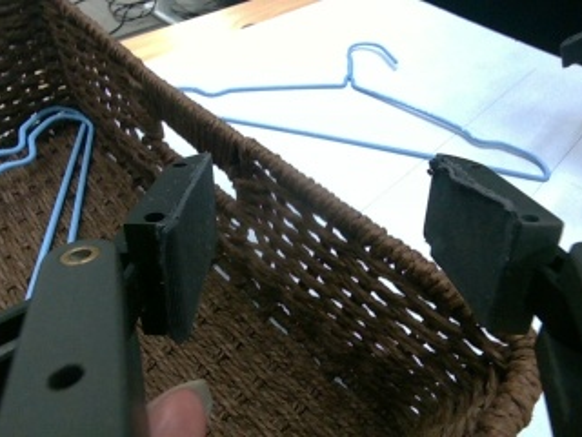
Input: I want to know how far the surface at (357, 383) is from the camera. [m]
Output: 0.220 meters or so.
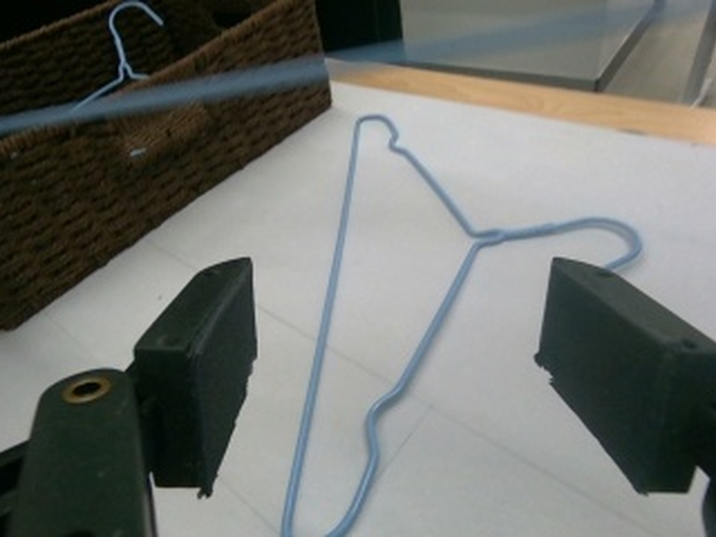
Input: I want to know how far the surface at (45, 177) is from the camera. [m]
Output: 0.331 meters or so.
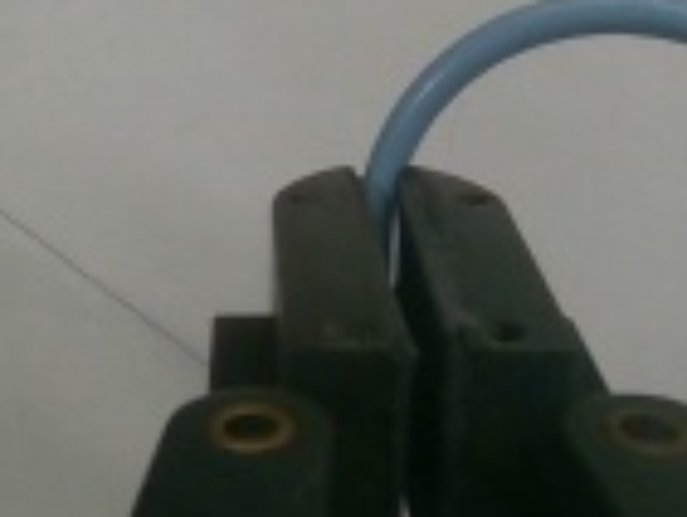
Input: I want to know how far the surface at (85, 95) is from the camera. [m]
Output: 0.227 meters or so.
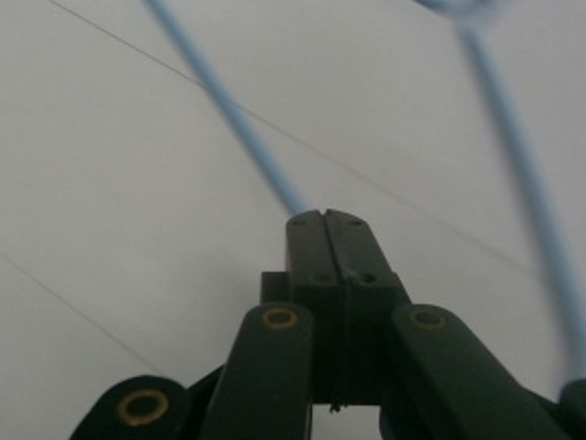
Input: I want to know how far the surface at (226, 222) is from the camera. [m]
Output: 0.153 meters or so.
